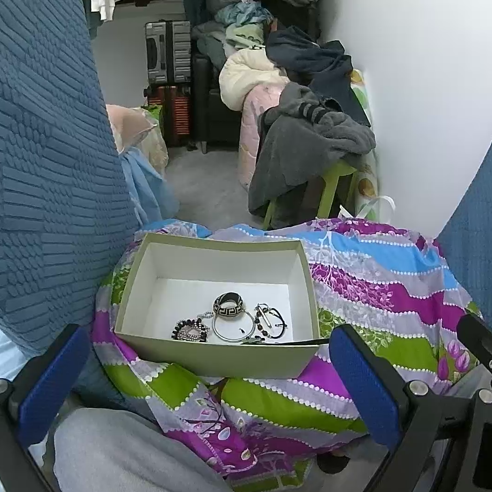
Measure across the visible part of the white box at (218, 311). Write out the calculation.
Real span: about 19.4 cm
Edges: (216, 376), (222, 241)
Span in pixels = sqrt((222 - 216)^2 + (376 - 241)^2) = 135 px
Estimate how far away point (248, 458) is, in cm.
28.9
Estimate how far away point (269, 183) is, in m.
1.025
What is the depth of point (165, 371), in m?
0.303
